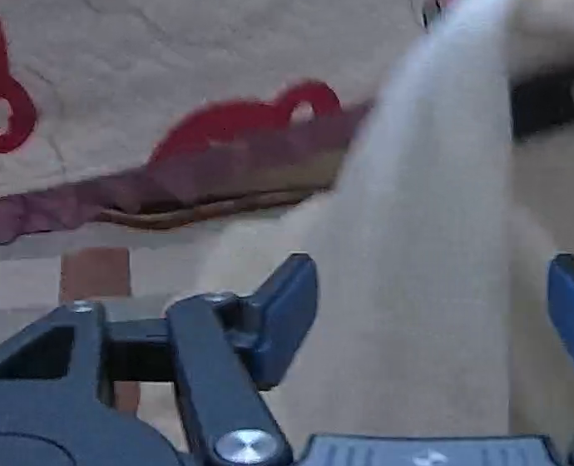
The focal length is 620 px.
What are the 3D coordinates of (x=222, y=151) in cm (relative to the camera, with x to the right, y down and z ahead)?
(-6.3, -7.7, 59.0)

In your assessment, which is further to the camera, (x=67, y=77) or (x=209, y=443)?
(x=67, y=77)

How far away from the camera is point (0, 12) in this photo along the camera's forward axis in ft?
1.606

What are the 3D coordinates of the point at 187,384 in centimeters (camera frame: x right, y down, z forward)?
(-1.4, 2.0, 8.1)

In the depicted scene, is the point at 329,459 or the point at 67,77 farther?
the point at 67,77

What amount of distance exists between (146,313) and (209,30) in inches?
9.86

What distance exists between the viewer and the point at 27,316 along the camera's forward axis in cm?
50.0

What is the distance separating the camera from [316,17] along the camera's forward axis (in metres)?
0.539

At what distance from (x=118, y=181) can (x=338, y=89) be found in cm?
23.1

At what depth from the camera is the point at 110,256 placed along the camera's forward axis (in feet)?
1.857

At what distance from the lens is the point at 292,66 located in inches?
22.05

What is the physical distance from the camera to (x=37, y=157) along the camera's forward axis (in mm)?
566

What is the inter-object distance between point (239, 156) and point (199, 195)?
0.189ft

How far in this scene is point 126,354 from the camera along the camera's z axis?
97 millimetres

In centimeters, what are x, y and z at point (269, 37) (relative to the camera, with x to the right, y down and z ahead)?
(-2.0, -17.5, 54.3)

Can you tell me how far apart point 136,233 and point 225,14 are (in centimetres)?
22.3

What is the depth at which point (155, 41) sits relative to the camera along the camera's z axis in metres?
0.531

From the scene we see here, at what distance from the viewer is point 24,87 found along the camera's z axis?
533 millimetres

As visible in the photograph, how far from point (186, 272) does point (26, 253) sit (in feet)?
0.548

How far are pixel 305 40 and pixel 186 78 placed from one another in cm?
11.5
